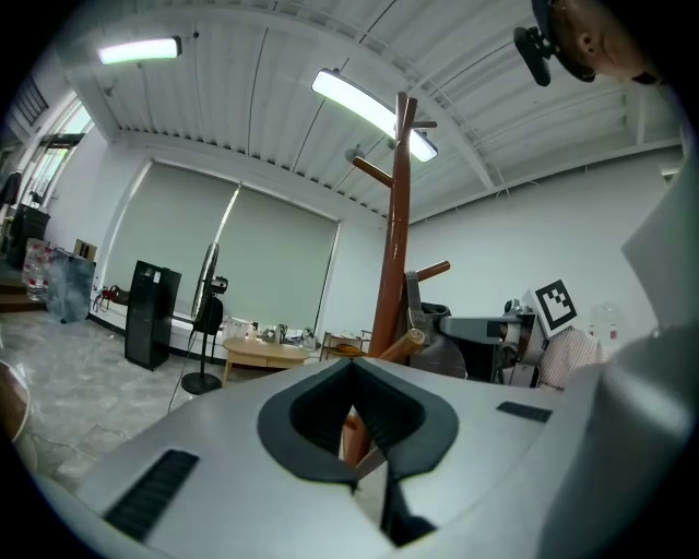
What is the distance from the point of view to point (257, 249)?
7.240 ft

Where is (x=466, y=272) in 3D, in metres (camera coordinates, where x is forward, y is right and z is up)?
(1.798, 1.453, 0.087)

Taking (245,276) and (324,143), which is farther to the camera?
(245,276)

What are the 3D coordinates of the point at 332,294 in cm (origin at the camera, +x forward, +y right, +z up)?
(258.7, -27.5, -23.7)

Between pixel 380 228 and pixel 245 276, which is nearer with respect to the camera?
pixel 245 276

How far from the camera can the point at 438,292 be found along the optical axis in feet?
6.81

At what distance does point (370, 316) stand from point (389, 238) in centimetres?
274.8

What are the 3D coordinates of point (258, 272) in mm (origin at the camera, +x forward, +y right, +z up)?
(2201, -1324, 101)

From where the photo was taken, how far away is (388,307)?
0.710ft

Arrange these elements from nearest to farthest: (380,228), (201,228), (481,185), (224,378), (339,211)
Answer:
(224,378)
(481,185)
(201,228)
(339,211)
(380,228)

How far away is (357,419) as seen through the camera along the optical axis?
0.19m

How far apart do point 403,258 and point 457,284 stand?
2.08 meters

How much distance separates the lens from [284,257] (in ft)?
7.89

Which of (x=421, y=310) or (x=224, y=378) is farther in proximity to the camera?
(x=224, y=378)

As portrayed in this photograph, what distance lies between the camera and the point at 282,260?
7.831ft

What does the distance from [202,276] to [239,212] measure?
1120 mm

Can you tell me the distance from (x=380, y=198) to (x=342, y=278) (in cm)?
149.1

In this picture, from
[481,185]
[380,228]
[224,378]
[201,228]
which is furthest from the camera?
[380,228]

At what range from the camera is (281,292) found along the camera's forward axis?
2.35 metres

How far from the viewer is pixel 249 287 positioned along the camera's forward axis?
6.980 ft

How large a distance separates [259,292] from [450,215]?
303.0cm

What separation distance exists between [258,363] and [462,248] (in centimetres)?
279.1

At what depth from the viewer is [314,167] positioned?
2.10m
